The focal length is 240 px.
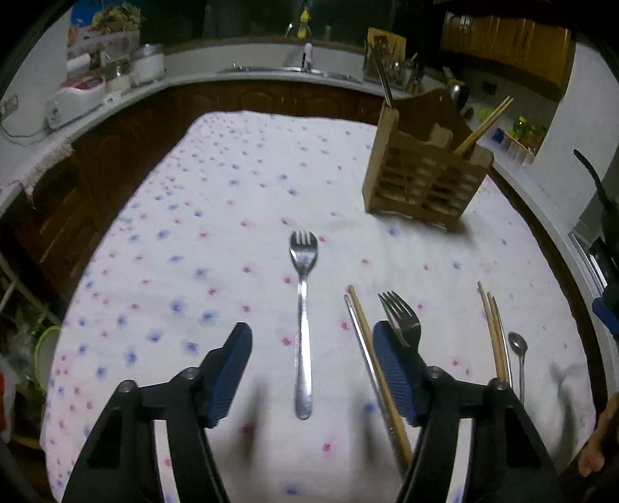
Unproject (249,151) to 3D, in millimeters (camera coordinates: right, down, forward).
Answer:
(-114, -209, 398)

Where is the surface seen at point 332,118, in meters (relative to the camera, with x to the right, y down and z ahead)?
(0.116, -0.825, 1.173)

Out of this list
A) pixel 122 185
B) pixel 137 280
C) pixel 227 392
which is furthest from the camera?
pixel 122 185

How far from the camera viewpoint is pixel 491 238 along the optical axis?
0.34m

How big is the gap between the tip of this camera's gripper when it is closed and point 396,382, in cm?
5.8

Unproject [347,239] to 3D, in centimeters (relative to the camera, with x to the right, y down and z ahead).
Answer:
(4.3, -3.0, 28.2)

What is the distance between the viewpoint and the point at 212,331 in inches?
7.49

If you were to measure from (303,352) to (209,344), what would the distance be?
80 millimetres

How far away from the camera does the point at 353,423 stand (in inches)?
6.22

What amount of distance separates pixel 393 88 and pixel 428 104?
5.051 ft

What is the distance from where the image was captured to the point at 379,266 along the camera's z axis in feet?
0.86

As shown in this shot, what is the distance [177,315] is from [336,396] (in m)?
0.15

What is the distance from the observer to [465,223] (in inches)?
14.02

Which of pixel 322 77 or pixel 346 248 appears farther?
pixel 322 77

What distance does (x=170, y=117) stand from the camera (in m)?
1.05

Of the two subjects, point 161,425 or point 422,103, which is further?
point 422,103

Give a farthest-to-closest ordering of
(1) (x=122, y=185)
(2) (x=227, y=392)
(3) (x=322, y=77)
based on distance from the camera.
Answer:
(3) (x=322, y=77) > (1) (x=122, y=185) > (2) (x=227, y=392)

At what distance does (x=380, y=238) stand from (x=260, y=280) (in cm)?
15.6

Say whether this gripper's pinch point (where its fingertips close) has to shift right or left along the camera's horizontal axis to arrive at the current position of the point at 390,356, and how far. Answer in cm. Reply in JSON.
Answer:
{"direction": "right", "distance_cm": 3.5}

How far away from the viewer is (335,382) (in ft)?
0.59

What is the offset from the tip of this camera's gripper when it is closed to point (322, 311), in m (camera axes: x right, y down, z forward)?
(0.010, 0.007, 0.088)

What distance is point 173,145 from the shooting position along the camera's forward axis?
1181 mm

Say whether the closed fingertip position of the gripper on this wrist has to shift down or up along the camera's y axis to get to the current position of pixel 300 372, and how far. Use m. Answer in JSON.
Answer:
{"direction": "down", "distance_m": 0.051}

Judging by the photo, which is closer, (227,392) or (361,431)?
(227,392)

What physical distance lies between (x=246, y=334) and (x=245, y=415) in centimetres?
8.8

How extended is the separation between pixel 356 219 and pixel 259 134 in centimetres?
31.1

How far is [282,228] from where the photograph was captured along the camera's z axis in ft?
0.91
